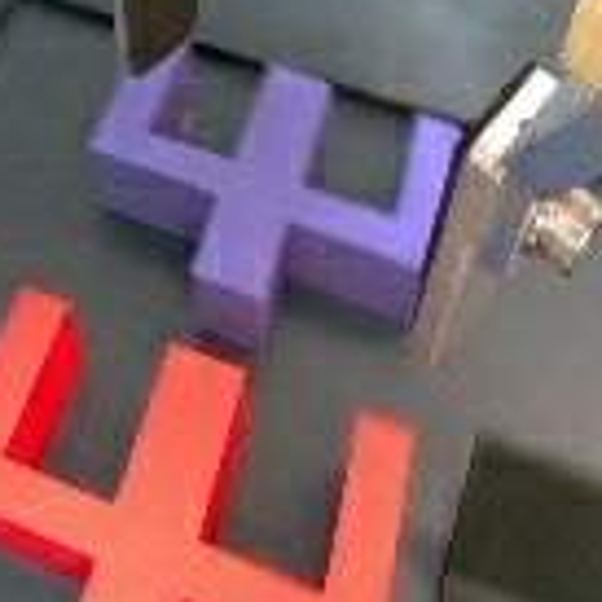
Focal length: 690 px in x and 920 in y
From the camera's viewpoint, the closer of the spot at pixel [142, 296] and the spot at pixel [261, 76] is the spot at pixel [142, 296].
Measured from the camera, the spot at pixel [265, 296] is 27.2cm away.
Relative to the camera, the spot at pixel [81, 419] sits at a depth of 27.3cm.
